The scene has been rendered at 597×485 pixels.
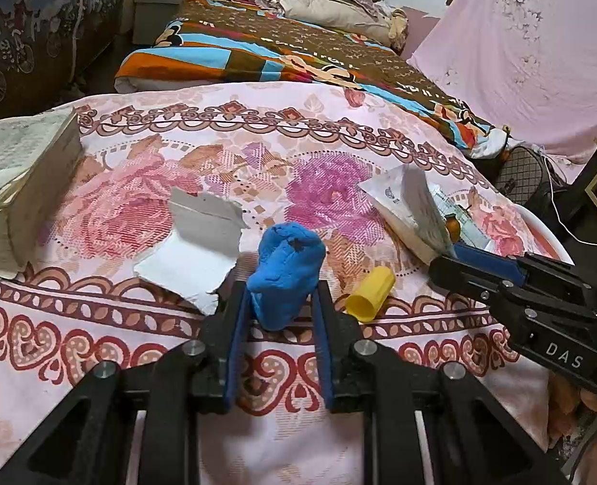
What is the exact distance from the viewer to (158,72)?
0.40 metres

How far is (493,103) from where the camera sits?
1.11 meters

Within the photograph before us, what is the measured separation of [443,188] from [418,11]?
2167 millimetres

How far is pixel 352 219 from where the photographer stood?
0.17 meters

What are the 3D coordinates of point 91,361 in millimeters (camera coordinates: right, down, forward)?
(-76, 47, 85)

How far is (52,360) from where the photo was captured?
77 millimetres

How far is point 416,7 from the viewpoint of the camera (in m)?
1.53

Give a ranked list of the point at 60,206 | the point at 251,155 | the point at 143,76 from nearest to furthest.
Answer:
the point at 60,206, the point at 251,155, the point at 143,76

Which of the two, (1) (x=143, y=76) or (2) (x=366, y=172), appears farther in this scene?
(1) (x=143, y=76)

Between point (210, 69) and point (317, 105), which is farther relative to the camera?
point (210, 69)

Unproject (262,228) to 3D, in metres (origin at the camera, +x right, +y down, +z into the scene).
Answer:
(-0.019, -0.007, 0.151)

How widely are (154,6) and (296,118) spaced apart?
1981 mm

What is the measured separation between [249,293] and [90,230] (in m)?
0.09

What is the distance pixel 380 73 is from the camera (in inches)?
41.05

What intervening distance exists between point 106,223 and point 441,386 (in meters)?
0.16

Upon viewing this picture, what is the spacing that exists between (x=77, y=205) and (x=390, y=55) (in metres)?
1.86

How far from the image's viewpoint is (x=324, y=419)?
0.10 metres

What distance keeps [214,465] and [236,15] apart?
160.6 centimetres

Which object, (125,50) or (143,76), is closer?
(143,76)

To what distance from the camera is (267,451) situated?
87 millimetres

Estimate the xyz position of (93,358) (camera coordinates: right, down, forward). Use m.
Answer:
(-0.076, 0.046, 0.086)

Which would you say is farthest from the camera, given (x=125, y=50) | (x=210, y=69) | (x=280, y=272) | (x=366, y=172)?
(x=125, y=50)

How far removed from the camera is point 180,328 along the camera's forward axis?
0.340 ft
